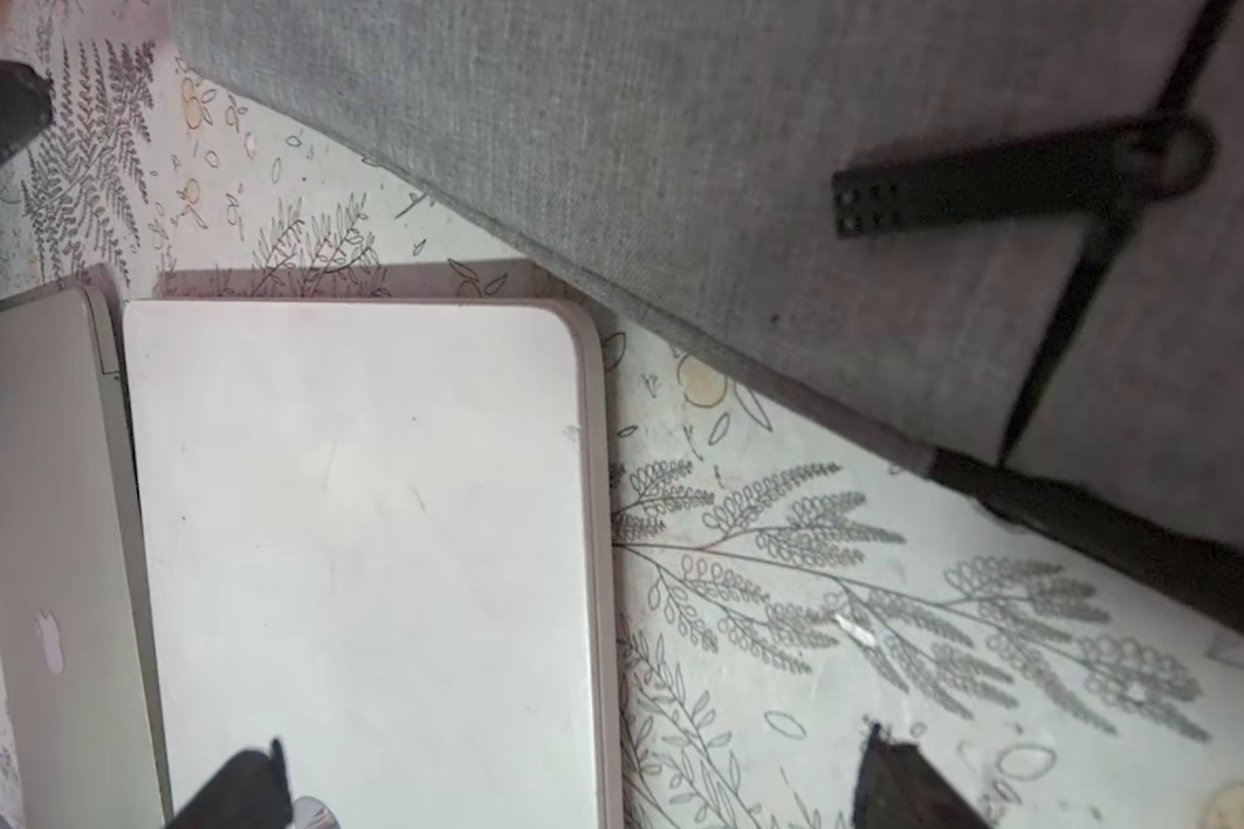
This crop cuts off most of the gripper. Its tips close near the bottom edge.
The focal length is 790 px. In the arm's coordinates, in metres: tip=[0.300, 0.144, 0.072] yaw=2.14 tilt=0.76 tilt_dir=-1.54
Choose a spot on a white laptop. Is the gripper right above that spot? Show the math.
White laptop: pixel (365, 447)
Where the gripper would land: (788, 628)
Gap right in the image ~ -0.115 m
Gap up in the image ~ 0.015 m
Image right, in the arm's axes = (cos(yaw), sin(yaw)) = (cos(2.14), sin(2.14)) = (-0.539, 0.842)
Image up, in the arm's axes = (-sin(yaw), cos(yaw)) = (-0.842, -0.539)
Move = gap right * image right + gap up * image up = -0.115 * (-0.539, 0.842) + 0.015 * (-0.842, -0.539) = (0.049, -0.105) m
Goal = tip + move = (0.300, 0.144) + (0.049, -0.105) = (0.349, 0.039) m
Length of the move = sqrt(0.049**2 + (-0.105)**2) = 0.116 m
Lined up (within 0.02 m)? 0.116 >= 0.02, so no
